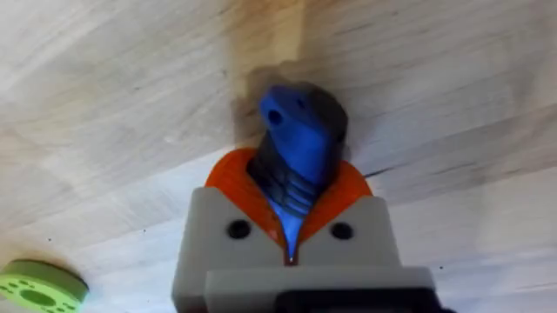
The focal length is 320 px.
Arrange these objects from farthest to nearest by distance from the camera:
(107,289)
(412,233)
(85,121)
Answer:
(107,289) → (412,233) → (85,121)

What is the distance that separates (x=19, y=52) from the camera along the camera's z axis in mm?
174

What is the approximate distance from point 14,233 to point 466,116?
382mm

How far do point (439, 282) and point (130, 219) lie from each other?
0.27 metres

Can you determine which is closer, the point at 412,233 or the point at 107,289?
the point at 412,233

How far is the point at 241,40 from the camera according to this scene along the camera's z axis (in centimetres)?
15.6

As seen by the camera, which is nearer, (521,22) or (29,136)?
(521,22)

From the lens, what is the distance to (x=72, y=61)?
0.17 m

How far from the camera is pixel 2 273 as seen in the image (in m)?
0.32

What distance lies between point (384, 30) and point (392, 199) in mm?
115

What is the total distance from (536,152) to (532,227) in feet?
0.23

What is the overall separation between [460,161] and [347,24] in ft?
0.35

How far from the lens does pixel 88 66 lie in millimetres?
175

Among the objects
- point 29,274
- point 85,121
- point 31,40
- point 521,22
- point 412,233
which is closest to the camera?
point 521,22

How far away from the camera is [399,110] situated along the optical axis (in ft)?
0.56

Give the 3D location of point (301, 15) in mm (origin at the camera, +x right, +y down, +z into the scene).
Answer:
(9, -63, 146)

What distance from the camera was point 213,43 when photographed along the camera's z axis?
0.16 meters

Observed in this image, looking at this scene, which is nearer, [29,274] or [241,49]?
[241,49]

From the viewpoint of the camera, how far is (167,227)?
0.862ft

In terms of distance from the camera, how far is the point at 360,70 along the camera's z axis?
6.29 inches

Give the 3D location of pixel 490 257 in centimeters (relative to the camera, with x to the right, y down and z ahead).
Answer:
(15.9, 8.1, 24.4)

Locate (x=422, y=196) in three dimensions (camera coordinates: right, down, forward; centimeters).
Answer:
(9.2, 3.0, 21.1)

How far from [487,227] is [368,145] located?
0.375 ft
